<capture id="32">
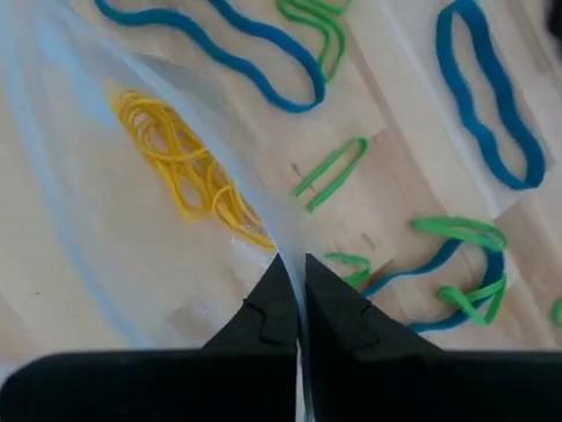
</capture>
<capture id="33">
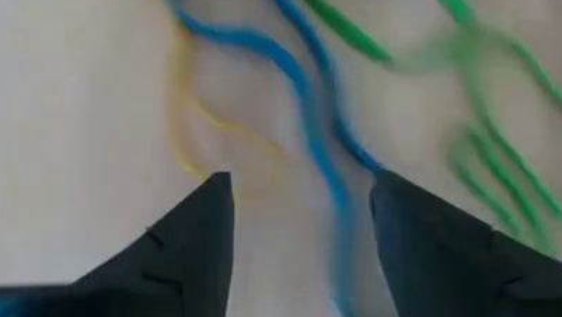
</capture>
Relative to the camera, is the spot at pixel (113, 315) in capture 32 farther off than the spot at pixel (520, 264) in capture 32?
No
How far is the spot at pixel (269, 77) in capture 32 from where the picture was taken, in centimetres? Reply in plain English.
It's about 25cm away.
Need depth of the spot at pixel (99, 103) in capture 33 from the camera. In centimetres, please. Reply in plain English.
The camera is 16cm from the spot at pixel (99, 103) in capture 33.
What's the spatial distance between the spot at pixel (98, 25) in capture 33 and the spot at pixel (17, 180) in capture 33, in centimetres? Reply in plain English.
About 6cm.
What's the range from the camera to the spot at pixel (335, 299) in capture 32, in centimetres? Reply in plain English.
8cm, roughly.
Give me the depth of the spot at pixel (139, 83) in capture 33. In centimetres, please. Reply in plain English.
16cm.
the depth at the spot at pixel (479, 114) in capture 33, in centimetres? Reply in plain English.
Estimated at 16cm.
